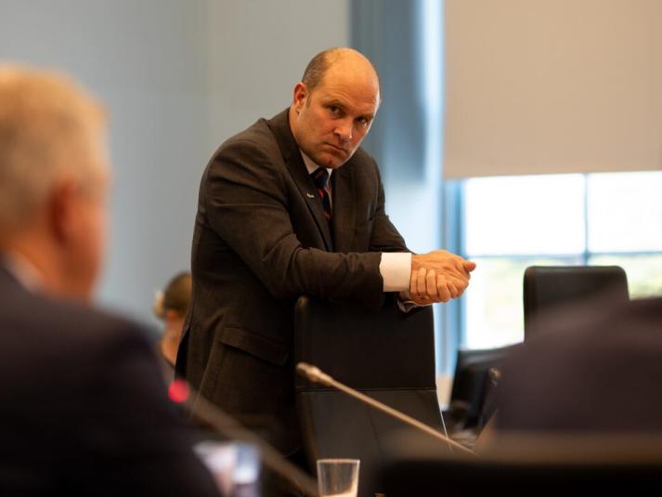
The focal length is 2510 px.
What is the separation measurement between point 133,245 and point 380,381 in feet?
21.7

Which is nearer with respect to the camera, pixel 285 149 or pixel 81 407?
pixel 81 407

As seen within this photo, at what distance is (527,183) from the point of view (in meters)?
13.2

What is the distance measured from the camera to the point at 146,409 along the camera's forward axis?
229cm

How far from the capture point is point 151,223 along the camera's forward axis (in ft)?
42.1

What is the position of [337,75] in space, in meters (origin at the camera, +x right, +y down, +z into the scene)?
(0.02, -0.45, 6.51)

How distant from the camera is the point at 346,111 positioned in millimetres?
6427

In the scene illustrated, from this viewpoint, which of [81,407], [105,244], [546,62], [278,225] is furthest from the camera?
[546,62]

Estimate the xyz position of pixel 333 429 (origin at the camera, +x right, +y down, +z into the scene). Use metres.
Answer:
(0.01, 0.41, 5.63)

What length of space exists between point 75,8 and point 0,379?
10.0 metres

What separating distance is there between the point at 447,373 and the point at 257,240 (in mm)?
7537

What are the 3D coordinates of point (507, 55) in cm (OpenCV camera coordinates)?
(90, -99, 1286)

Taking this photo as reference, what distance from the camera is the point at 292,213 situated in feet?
20.4

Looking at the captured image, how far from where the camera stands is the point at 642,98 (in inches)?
488

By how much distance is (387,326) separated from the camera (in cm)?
609

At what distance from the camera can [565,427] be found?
2.18 m

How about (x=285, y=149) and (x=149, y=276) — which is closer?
(x=285, y=149)

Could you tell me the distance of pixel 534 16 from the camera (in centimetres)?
1277

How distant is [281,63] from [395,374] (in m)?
7.38

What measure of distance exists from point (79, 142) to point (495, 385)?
9.44 ft

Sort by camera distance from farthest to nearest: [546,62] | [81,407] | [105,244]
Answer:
[546,62]
[105,244]
[81,407]

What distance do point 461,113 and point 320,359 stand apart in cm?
746

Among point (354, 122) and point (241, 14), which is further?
point (241, 14)
